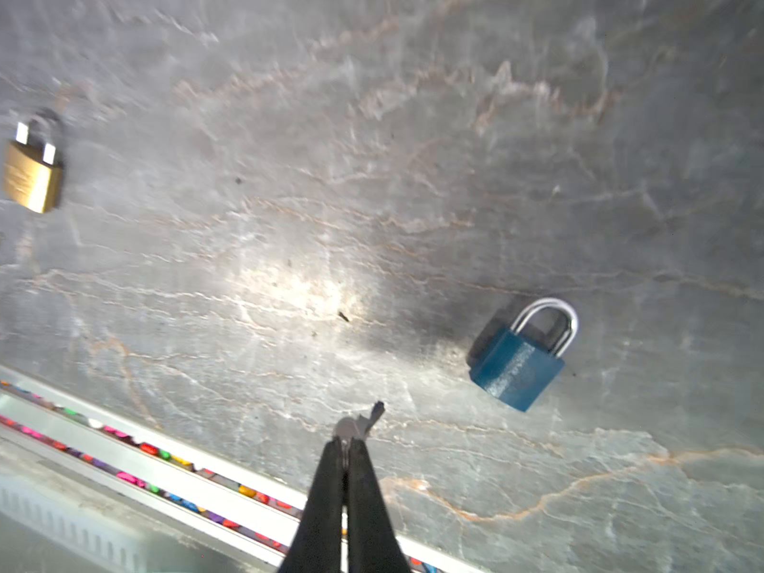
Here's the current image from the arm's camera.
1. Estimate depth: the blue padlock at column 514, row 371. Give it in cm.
Roughly 12.1 cm from the viewpoint.
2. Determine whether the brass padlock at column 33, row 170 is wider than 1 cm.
Yep
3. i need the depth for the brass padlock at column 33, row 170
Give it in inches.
Around 6.1 in.
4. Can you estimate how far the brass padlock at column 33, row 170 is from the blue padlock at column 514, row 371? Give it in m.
~0.233 m
